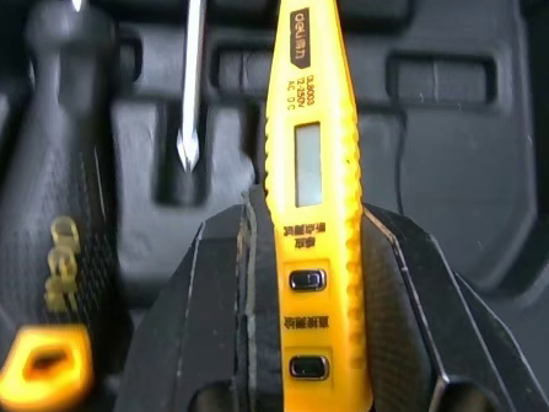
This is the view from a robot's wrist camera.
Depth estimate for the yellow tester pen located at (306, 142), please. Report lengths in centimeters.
9.3
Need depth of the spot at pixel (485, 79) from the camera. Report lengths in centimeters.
11.4
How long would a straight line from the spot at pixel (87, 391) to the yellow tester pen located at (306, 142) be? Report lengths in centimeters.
6.6
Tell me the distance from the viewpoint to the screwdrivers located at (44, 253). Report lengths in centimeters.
9.3
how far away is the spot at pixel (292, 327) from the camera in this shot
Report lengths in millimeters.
87
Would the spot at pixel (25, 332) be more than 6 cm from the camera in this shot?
yes
